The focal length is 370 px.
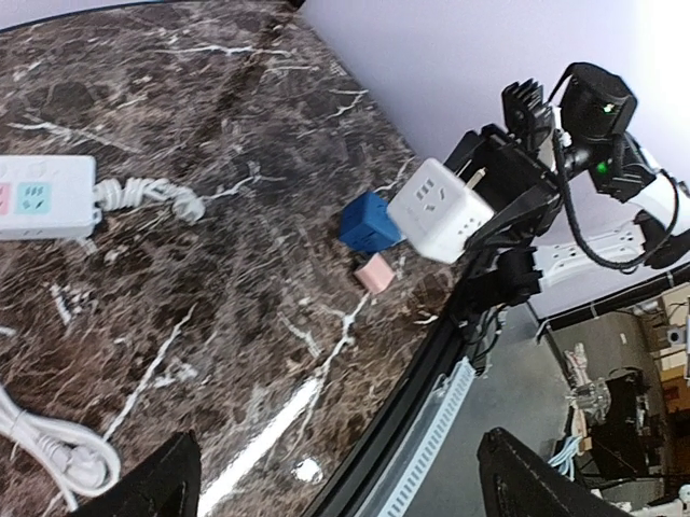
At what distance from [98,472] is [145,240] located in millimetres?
227

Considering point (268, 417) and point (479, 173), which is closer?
point (479, 173)

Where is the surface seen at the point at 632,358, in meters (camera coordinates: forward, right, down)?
(3.384, 3.606, 1.194)

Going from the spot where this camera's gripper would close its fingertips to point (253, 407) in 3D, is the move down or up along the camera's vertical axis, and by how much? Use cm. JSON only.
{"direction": "down", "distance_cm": 9.7}

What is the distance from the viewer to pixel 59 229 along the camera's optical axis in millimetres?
272

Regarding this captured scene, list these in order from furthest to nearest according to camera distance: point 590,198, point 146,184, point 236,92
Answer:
point 590,198 > point 236,92 > point 146,184

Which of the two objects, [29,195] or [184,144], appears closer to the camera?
[29,195]

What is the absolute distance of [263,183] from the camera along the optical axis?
46.7 cm

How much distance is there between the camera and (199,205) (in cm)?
37.4

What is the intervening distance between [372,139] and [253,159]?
278mm

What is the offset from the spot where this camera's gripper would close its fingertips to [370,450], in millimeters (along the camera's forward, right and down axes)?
(320, 40, 180)

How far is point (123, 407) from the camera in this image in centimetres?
27.4

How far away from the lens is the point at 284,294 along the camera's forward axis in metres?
0.425

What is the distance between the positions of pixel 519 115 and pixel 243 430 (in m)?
0.372

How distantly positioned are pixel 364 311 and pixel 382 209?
0.140 meters

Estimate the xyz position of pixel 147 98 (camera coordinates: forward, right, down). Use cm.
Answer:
(40.0, -24.1, -20.6)

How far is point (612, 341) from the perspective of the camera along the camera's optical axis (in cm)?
323.0

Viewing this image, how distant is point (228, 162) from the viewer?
0.445 metres

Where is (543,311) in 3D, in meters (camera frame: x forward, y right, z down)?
(0.820, 0.520, 0.130)

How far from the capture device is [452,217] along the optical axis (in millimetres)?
249

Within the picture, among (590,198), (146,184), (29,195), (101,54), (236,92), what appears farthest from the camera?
(590,198)

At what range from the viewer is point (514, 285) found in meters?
0.555

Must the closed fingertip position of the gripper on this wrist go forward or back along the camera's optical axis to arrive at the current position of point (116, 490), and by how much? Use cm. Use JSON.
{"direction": "back", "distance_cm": 3.5}

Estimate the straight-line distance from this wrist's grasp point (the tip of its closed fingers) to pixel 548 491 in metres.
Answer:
0.055

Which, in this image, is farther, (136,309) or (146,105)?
(146,105)

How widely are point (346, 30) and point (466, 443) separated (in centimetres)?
87.8

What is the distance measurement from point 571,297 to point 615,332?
3.763 metres
